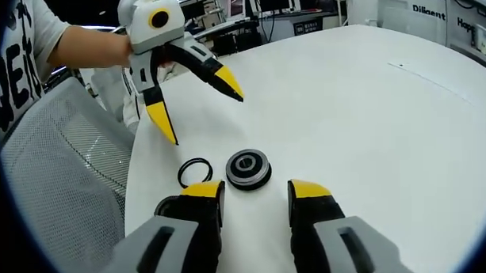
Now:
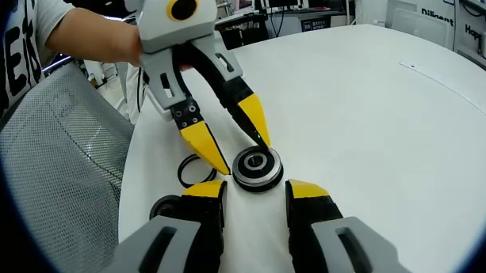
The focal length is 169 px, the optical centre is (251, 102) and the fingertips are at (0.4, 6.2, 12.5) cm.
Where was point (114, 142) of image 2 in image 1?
[114, 149]
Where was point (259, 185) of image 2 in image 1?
[250, 184]
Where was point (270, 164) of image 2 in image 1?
[259, 165]
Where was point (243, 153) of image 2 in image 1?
[235, 156]
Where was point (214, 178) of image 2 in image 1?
[211, 179]
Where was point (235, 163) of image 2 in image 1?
[228, 165]
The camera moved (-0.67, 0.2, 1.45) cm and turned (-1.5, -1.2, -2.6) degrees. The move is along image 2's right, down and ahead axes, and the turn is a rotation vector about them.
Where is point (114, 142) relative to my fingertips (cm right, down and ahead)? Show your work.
In image 1: (114, 149)
Lens distortion: too large to triangulate
Estimated depth ≈ 20.2 cm
Right of the camera ≈ -22.3 cm
Down from the camera ≈ 6.6 cm
Offset = (right, down, depth) - fingertips = (-22.3, 6.6, 20.2) - (0.4, 6.2, 12.5) = (-22.7, 0.4, 7.7) cm
If I closed now, would that point be between the fingertips? no
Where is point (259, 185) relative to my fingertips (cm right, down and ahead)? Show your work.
In image 1: (250, 184)
Lens distortion: small
With the camera's turn undone = (250, 184) rotated by (1.5, 1.2, 2.6) degrees = (250, 179)
Shift in x = 250 - 259 = -9 px, too small to triangulate
Estimated depth ≈ 12.1 cm
Right of the camera ≈ 0.7 cm
Down from the camera ≈ 6.6 cm
Offset = (right, down, depth) - fingertips = (0.7, 6.6, 12.1) - (0.4, 6.2, 12.5) = (0.3, 0.4, -0.4) cm
If I closed now, would that point be between the fingertips? yes
